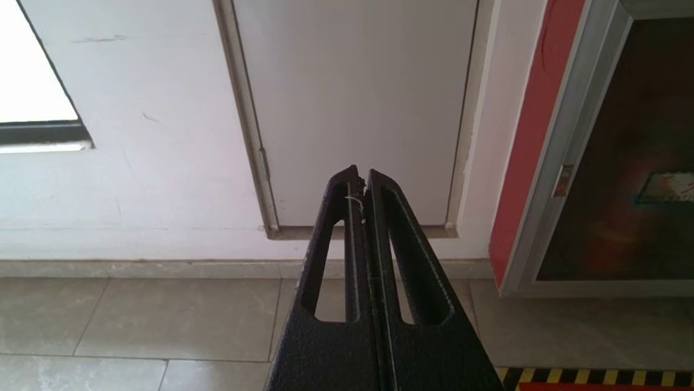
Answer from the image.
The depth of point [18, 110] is 46.9 inches.
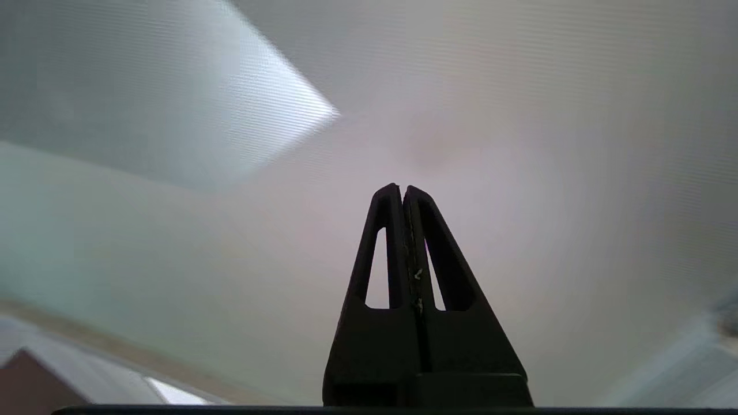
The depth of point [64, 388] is 22.1 inches.
